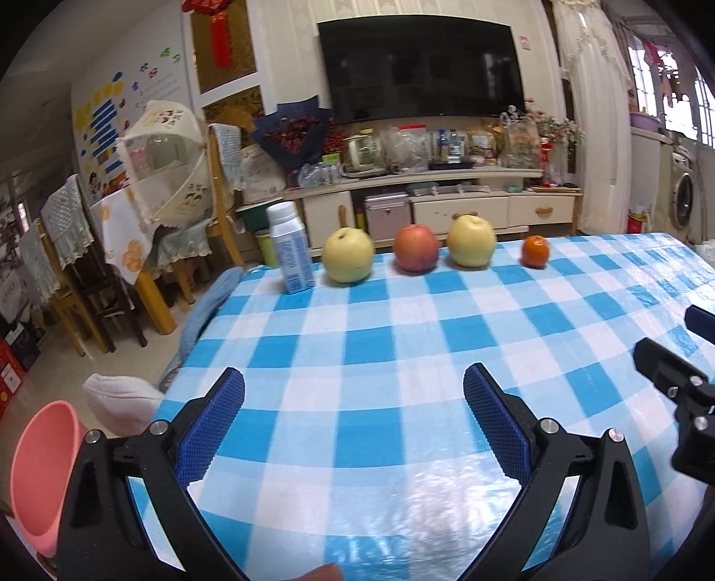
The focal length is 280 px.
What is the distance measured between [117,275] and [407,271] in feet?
4.346

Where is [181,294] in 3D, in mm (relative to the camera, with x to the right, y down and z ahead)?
(-1091, 14, 1501)

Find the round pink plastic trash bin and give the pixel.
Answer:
(40, 469)

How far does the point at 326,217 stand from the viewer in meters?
1.373

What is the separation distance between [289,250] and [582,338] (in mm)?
406

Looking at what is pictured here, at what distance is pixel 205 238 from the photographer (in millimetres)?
1227

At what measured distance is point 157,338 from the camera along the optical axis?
1.176 meters

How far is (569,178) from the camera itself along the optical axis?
1312 millimetres

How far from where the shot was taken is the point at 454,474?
0.159m

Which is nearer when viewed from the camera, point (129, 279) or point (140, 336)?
point (129, 279)

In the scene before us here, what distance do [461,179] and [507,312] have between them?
130.4 cm

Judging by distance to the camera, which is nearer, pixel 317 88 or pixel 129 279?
pixel 129 279

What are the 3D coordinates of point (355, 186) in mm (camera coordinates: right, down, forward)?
(8, -519, 1282)

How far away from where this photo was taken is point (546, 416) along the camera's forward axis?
175mm

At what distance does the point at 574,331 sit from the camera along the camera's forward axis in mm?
243

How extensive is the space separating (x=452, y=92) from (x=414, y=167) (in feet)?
2.010

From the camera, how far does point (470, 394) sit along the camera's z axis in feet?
0.331
